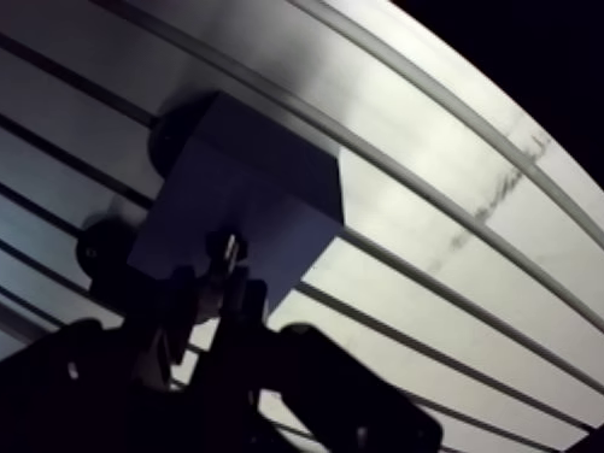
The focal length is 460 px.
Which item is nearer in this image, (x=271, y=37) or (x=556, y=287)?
(x=271, y=37)

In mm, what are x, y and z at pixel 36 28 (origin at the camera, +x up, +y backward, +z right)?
(114, -213, -149)

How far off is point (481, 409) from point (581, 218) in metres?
0.200

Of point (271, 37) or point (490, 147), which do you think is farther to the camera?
point (490, 147)

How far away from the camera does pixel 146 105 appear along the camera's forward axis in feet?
0.784

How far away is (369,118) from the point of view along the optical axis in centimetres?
24.0

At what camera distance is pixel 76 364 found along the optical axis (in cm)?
11.6

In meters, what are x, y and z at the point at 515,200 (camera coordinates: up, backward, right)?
(0.017, -0.263, 0.131)

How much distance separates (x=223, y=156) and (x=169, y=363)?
3.32 inches

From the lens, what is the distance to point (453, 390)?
0.358 metres

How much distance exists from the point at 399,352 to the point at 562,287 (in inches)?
5.30

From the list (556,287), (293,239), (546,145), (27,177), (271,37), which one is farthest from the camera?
(556,287)

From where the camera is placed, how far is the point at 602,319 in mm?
322

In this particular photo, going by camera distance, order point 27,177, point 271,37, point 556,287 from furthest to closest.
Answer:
point 556,287, point 27,177, point 271,37

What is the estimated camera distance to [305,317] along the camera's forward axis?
1.039 feet

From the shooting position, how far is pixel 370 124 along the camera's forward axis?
0.243 metres

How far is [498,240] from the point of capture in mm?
284

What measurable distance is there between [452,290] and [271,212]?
0.173 meters

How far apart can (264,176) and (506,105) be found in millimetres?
144

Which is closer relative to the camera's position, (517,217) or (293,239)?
(293,239)

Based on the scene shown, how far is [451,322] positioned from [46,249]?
29.6cm

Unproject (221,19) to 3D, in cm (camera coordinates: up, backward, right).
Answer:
(10.5, -21.4, -4.0)

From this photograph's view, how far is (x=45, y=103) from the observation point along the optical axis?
0.778 feet
